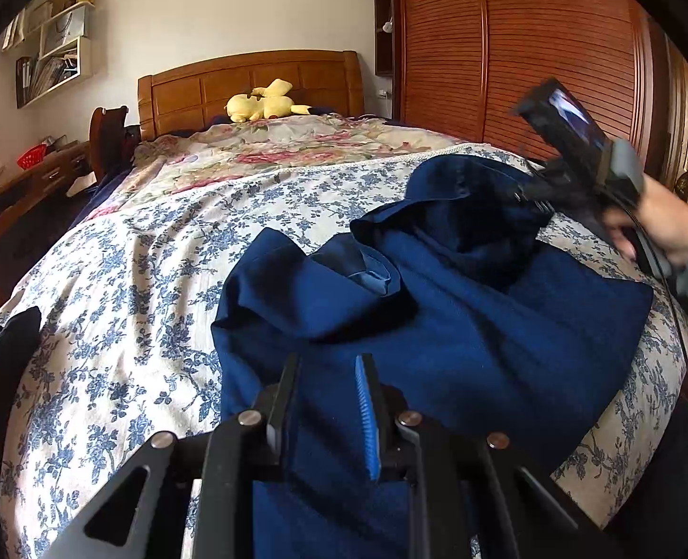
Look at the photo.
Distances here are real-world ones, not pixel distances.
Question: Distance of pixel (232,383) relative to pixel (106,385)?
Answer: 6.5 in

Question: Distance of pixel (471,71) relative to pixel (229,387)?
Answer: 56.1 in

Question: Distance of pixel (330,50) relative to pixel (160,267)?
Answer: 76.0 in

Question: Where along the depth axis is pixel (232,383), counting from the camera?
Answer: 6.8 in

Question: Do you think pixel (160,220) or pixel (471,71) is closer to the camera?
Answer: pixel (160,220)

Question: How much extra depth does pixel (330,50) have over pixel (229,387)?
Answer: 53.3 in

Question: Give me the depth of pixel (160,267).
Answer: 14.3 in

